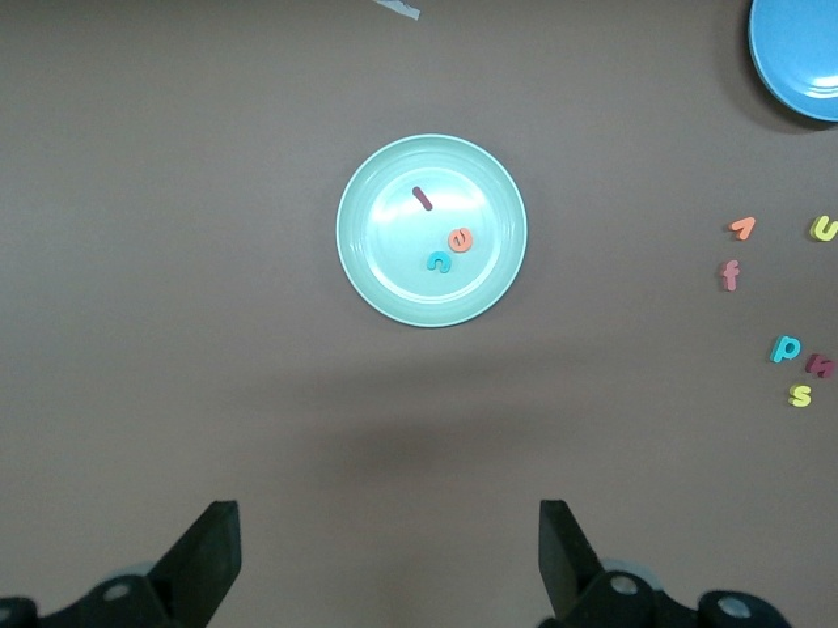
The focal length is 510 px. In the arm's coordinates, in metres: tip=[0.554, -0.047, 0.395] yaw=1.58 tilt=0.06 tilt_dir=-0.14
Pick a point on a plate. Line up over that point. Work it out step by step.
Plate: at (432, 216)
Spot straight below the gripper: (416, 326)
Error right in the image ≈ 0.019 m
Error up in the image ≈ 0.115 m
Image right, in the arm's axes = (cos(yaw), sin(yaw)) = (cos(1.58), sin(1.58)) = (-0.009, 1.000)
Image up, in the arm's axes = (-sin(yaw), cos(yaw)) = (-1.000, -0.009)
Move = error right × image right + error up × image up = 0.019 × (-0.009, 1.000) + 0.115 × (-1.000, -0.009) = (-0.115, 0.018) m
Target = tip + move = (0.554, -0.047) + (-0.115, 0.018) = (0.439, -0.029) m
Distance to move = √((-0.115)² + 0.018²) = 0.116 m
Lined up before moving (within 0.02 m)? 0.116 ≥ 0.02, so no
